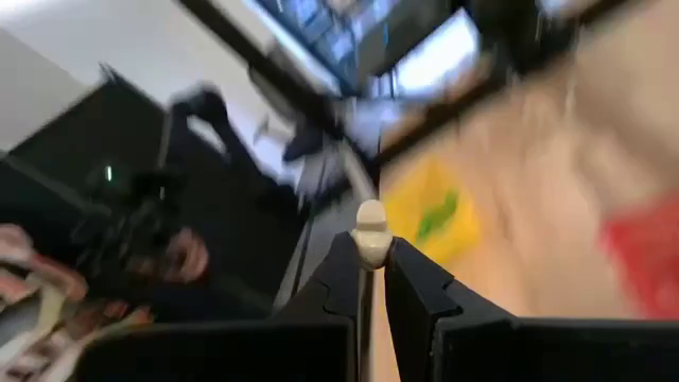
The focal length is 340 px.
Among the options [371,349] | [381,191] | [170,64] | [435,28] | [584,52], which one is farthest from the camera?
[170,64]

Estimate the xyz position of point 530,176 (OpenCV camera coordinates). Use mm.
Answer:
(240, -18, 442)

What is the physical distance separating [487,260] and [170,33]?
3.221 meters

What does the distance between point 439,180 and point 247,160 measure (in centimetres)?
49.3

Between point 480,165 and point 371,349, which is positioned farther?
point 480,165

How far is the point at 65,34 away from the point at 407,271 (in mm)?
3111

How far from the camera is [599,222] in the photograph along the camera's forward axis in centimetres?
34.4

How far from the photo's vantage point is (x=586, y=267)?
1.075 feet

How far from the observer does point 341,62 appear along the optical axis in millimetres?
3575

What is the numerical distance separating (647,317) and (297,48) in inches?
140.08

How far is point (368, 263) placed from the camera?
0.083 meters

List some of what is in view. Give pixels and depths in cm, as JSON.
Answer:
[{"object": "small pale whitish trinket", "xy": [369, 233], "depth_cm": 10.0}]

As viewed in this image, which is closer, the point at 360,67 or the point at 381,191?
the point at 381,191

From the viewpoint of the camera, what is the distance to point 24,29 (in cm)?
213.0

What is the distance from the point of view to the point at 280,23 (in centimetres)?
334.9

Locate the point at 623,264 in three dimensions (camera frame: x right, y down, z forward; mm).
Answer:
(248, 67, 304)

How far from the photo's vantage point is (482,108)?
61.5cm

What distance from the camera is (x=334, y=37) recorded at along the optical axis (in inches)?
135.51
